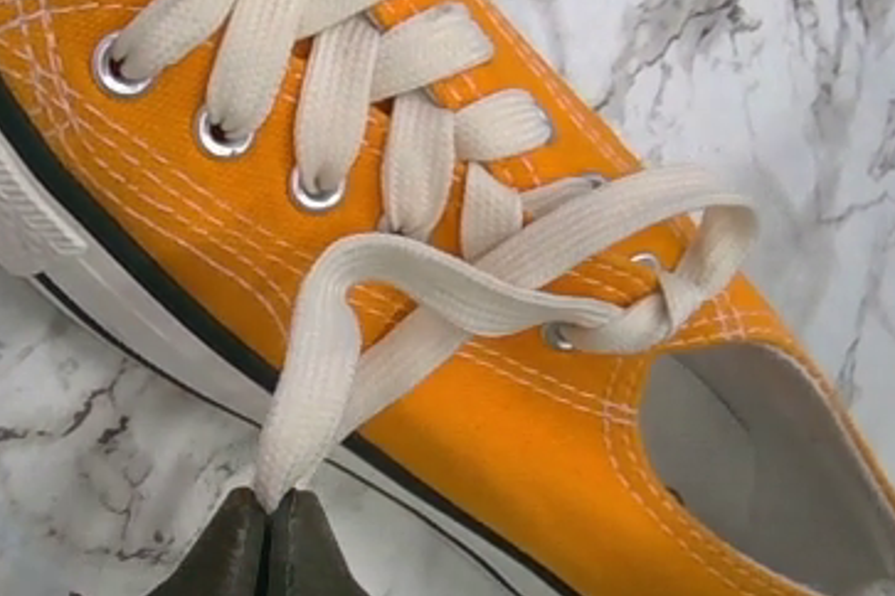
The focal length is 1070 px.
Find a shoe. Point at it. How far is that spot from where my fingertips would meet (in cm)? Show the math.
Where the fingertips would meet: at (273, 512), depth ~ 14.9 cm
Shoe: at (240, 129), depth ~ 15.9 cm
Ahead = object depth - fingertip depth = 15.9 - 14.9 = 1.0 cm
Right of the fingertips ~ -0.5 cm
Down from the fingertips ~ -5.6 cm
Straight-line distance = sqrt(ahead**2 + right**2 + down**2) = sqrt(1.0**2 + (-0.5)**2 + (-5.6)**2) = 5.7 cm
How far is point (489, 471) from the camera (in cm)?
18.7
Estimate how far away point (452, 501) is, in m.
0.196
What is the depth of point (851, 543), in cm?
22.3
